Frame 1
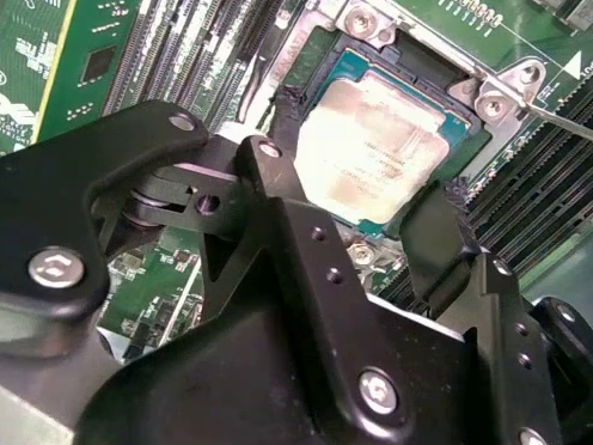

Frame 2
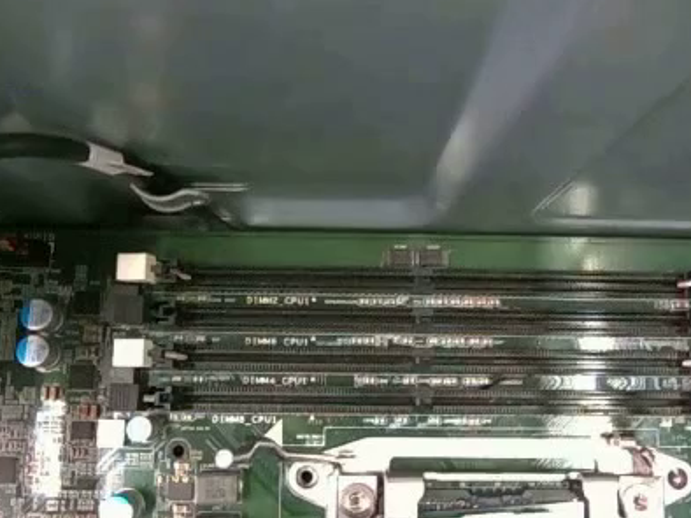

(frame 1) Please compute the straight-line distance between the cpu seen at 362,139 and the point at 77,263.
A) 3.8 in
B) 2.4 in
A)
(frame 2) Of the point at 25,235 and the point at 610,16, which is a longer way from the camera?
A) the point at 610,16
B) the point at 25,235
B)
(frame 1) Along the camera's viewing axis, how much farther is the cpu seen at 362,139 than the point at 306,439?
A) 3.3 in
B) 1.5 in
A)
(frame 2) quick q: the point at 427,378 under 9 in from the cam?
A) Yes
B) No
A)
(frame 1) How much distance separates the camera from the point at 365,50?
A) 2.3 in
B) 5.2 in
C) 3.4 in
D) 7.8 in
B)
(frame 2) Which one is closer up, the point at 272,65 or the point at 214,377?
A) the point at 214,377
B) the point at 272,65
B)
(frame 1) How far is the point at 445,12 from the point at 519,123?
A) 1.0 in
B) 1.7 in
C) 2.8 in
B)
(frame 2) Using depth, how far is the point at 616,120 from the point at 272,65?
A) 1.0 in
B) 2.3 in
B)
